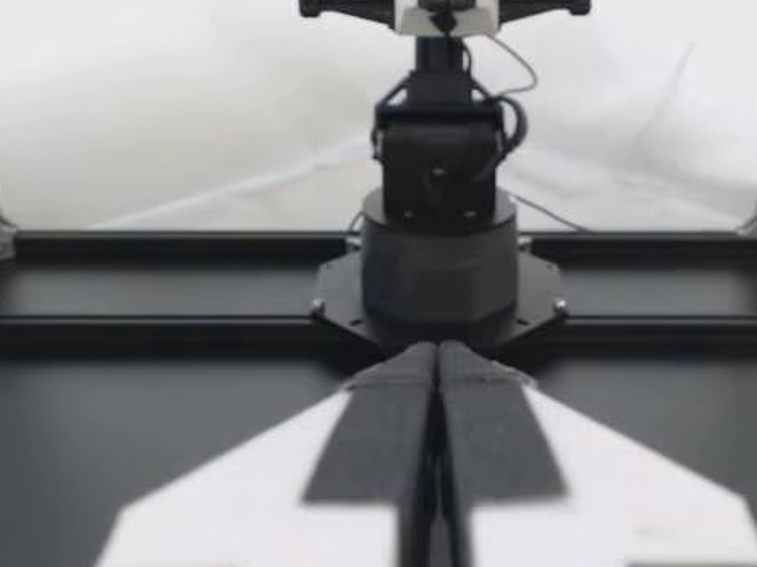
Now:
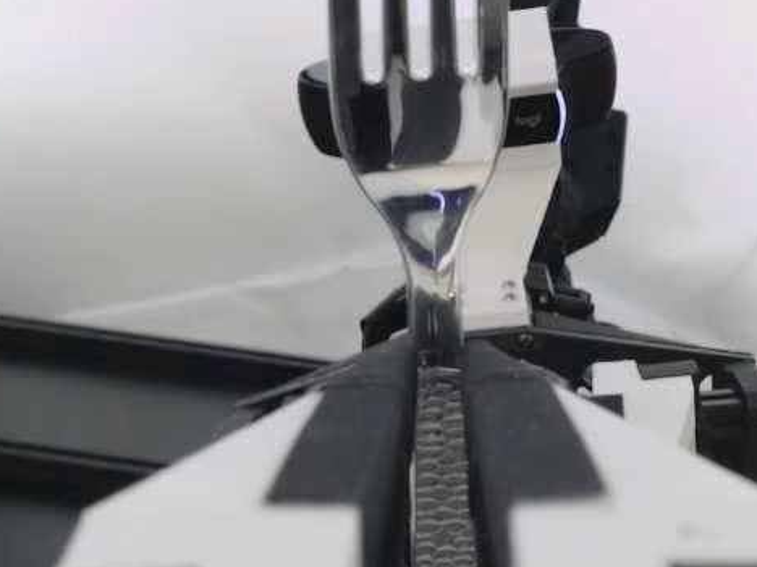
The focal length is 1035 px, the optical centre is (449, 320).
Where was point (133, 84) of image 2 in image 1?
[108, 16]
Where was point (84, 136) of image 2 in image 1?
[73, 68]
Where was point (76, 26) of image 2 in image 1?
out of view
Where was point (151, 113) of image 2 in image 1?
[128, 41]
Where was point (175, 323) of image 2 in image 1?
[175, 228]
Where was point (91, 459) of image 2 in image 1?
[126, 320]
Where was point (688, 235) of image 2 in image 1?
[613, 86]
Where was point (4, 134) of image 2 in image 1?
[3, 74]
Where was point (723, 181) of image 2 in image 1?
[636, 33]
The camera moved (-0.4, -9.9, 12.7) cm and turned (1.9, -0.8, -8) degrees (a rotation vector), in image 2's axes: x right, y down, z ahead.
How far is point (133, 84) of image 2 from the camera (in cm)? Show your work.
In image 1: (108, 16)
Lens distortion: small
With the camera's turn undone = (108, 16) rotated by (-1.9, 0.8, 8) degrees = (170, 11)
Disparity in y = 11 - 84 = -73 px
Pixels from centre = 11 - 320 = -309 px
Depth = (focal length · move down - pixels from centre · move ahead) / disparity = (1035 · (-9.9) - (-309) · 12.7) / (-73) = (-10246.5 - (-3924.3)) / (-73) = -6322.2 / (-73) = 86.6 cm
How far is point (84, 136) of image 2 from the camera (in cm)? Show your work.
In image 1: (73, 68)
Lens distortion: small
With the camera's turn undone = (73, 68) rotated by (-1.9, 0.8, 8) degrees = (128, 57)
Disparity in y = 57 - 136 = -79 px
Pixels from centre = 57 - 320 = -263 px
Depth = (focal length · move down - pixels from centre · move ahead) / disparity = (1035 · (-9.9) - (-263) · 12.7) / (-79) = (-10246.5 - (-3340.1)) / (-79) = -6906.4 / (-79) = 87.4 cm
